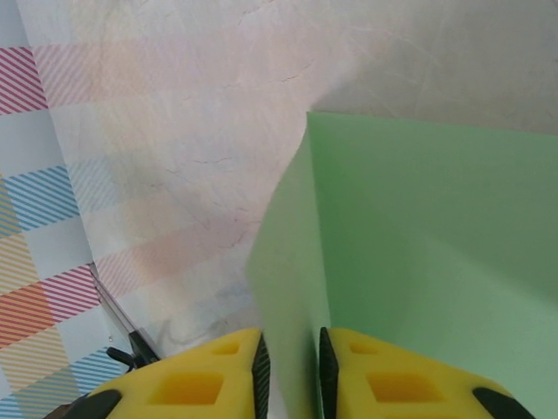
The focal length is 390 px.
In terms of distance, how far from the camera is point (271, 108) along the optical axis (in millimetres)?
155

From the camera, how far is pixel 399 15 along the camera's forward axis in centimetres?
10.0

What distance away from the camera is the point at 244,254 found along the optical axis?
0.696 ft

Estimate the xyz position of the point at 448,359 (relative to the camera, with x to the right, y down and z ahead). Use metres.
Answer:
(0.054, 0.048, 0.124)

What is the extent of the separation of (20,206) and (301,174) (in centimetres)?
58.9

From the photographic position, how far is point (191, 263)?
11.01 inches

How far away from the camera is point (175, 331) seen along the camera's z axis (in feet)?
1.214

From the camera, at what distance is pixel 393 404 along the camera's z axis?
59mm

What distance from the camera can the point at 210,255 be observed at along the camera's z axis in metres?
0.249

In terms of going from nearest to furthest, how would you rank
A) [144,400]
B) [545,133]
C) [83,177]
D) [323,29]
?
[144,400], [545,133], [323,29], [83,177]

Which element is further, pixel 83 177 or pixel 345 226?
pixel 83 177

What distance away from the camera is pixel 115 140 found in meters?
0.335

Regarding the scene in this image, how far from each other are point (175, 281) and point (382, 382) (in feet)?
0.903

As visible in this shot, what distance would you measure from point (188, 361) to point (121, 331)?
1.959ft

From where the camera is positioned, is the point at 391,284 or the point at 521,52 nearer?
the point at 521,52

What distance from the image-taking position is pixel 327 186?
5.61 inches

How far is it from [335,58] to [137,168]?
0.231m

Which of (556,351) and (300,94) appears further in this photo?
(300,94)

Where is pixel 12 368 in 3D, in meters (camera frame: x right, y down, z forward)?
(-0.426, 0.254, 0.638)

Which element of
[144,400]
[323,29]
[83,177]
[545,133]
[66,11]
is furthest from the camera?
[83,177]

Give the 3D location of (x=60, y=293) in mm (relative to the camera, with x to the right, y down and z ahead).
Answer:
(-362, 139, 657)

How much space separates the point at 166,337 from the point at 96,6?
0.995 ft

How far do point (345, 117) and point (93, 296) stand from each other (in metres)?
0.689
